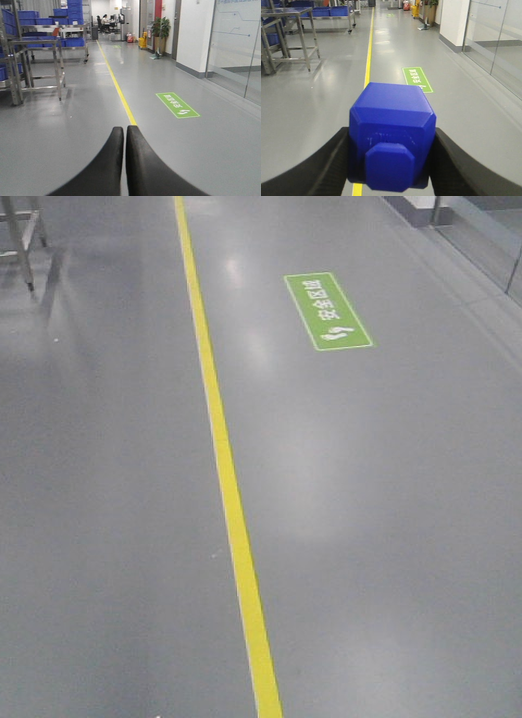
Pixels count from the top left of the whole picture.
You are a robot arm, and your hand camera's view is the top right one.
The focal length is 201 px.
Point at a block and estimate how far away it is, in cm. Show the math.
Position in the image: (391, 110)
Edge pixels: (348, 134), (433, 140)
Apparent size = sqrt((433 - 348)**2 + (140 - 134)**2) = 85 px
Real size ~ 4.5 cm
Distance = focal length * real size / apparent size = 201 * 4.5 / 85 = 10.6 cm
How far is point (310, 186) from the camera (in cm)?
6.6
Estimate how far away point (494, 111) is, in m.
1.893
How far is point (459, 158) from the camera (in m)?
0.087
